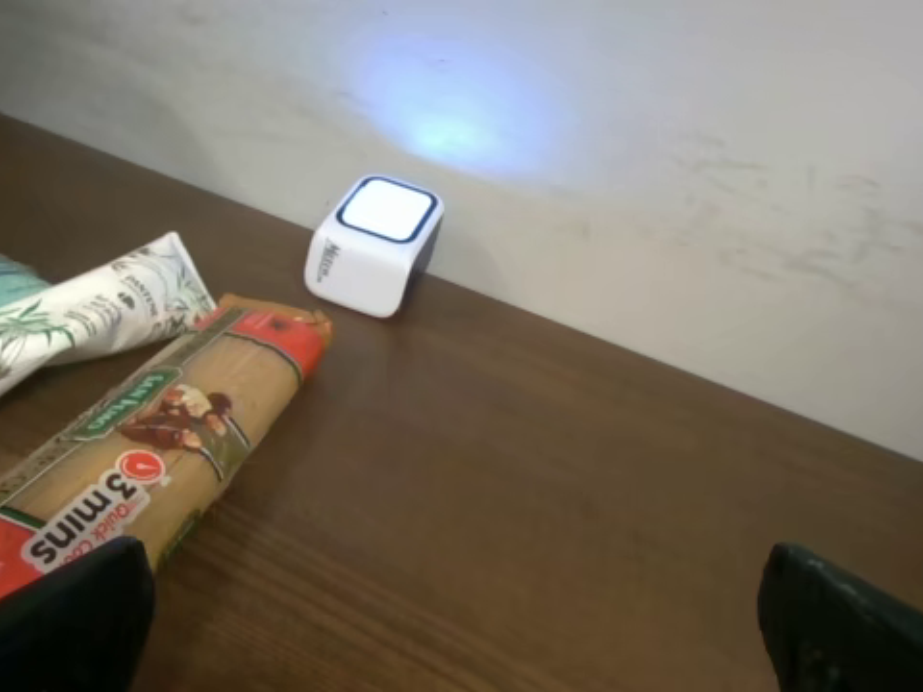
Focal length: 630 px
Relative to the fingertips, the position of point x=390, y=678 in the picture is lower.
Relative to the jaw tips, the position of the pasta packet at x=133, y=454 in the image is higher.
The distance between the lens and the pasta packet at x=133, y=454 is 11 inches.
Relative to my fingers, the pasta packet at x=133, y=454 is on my left.
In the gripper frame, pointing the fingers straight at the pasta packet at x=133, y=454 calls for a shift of 6 inches to the left and 4 inches down.
